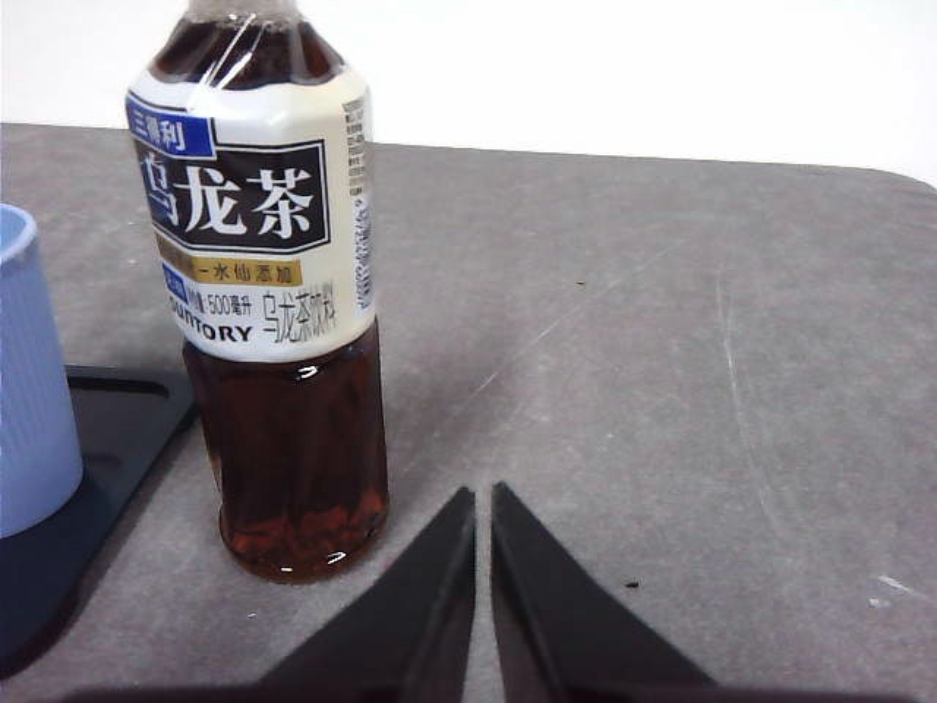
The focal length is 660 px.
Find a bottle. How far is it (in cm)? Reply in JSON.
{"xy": [249, 110], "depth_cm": 15.4}
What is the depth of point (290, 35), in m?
0.162
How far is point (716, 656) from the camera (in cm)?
22.8
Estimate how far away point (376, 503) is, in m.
0.251
